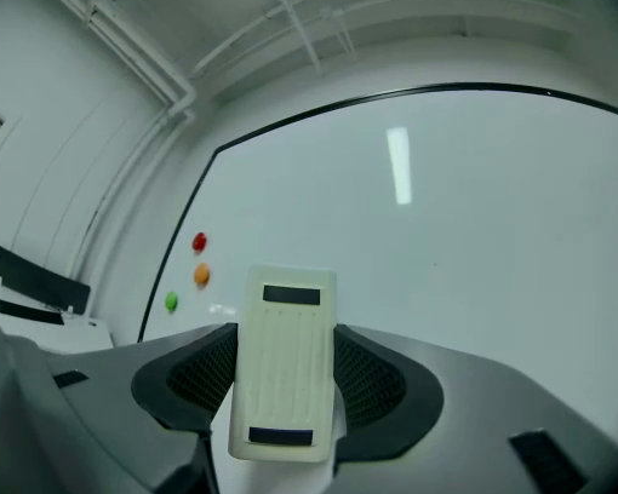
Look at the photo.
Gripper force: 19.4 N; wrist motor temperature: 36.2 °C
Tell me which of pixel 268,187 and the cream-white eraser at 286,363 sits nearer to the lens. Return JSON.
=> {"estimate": "cream-white eraser at 286,363"}
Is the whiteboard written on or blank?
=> The whiteboard looks blank.
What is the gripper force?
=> The gripper force is 19.4 N.
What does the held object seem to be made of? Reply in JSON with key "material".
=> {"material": "plastic"}
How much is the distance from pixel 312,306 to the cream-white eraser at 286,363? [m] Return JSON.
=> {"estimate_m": 0.033}
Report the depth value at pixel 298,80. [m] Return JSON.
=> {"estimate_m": 1.195}
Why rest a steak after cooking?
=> To keep it juicy
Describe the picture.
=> A gripper holds a pale rectangular object with two dark strips in front of a large whiteboard with red, orange and green round pieces on its left side.
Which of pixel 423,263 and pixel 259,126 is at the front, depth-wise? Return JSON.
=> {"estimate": "pixel 423,263"}
